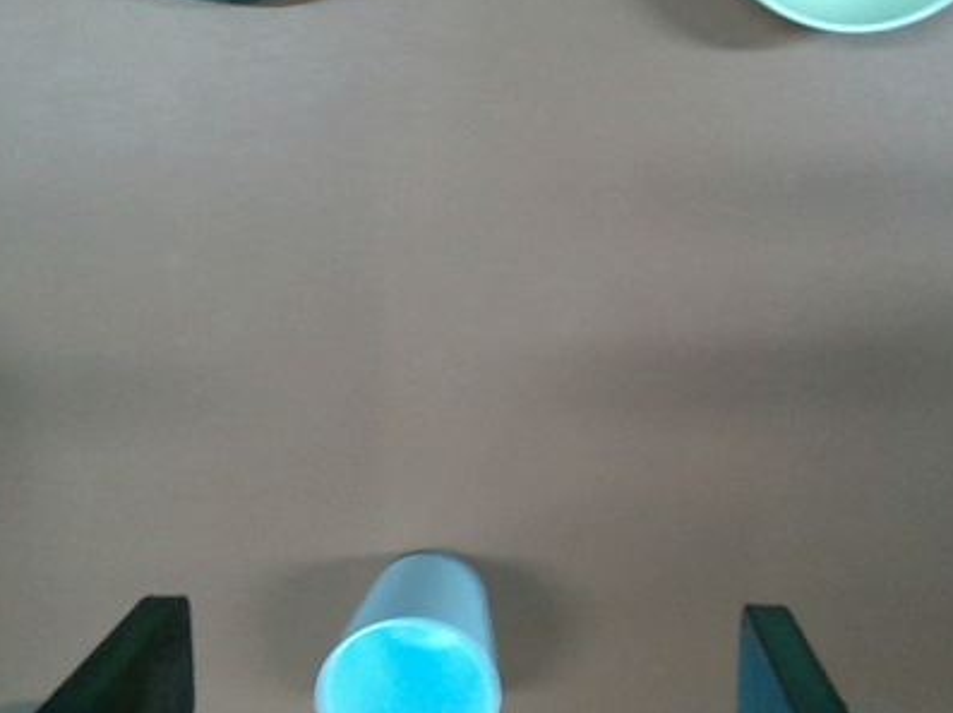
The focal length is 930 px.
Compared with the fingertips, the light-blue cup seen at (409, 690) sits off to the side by 5 centimeters to the left.
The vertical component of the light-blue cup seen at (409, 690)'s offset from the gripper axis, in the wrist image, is 15 centimeters down.
